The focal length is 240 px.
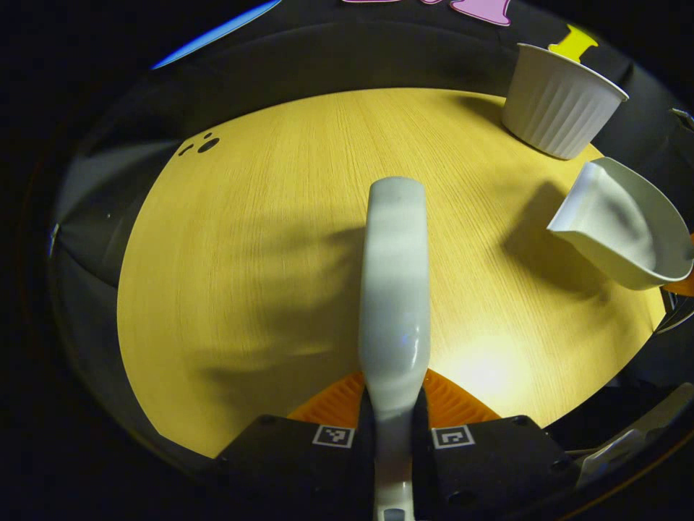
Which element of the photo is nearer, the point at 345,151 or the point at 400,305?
the point at 400,305

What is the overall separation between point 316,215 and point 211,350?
18.9cm

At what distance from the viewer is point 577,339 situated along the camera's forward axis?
128 mm

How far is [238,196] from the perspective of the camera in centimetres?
26.2

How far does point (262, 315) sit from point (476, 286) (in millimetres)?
192

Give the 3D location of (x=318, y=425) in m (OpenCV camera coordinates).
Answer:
(-0.016, 0.074, 0.070)

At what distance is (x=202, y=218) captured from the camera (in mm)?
258

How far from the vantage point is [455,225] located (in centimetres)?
20.4

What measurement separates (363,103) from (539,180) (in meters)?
0.336

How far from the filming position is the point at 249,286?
20.7 centimetres

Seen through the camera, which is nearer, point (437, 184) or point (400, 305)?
point (400, 305)

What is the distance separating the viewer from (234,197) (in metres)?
0.262

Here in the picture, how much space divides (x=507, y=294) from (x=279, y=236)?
0.226 m

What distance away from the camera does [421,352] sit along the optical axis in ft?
0.308

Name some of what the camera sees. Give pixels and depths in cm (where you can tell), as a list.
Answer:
- white ribbed garbage bin [562,101]
- dustpan [622,224]
- broom [395,289]: 10.6 cm
- round wooden worktop [246,253]: 22.3 cm

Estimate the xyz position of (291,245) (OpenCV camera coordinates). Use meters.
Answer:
(-0.054, -0.016, 0.219)

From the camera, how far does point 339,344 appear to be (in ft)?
0.568

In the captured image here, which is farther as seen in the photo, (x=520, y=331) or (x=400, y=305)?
(x=520, y=331)
